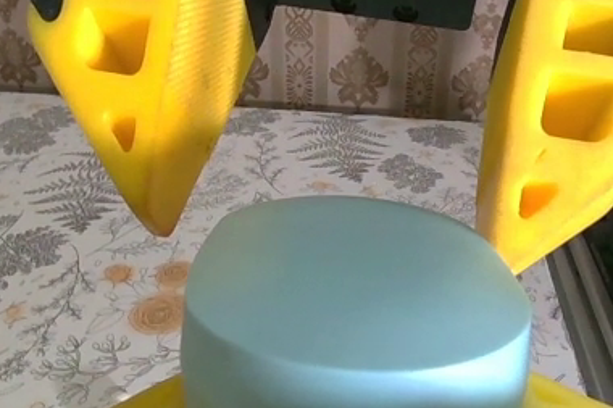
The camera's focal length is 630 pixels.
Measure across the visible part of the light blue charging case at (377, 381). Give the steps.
Actual span ≈ 3.5 cm
Edges: (183, 364), (523, 394)
Apparent span = √((523 - 183)² + (394 - 364)²) = 341 px
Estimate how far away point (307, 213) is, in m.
0.09
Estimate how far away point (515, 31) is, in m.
0.10
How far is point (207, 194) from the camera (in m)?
0.53
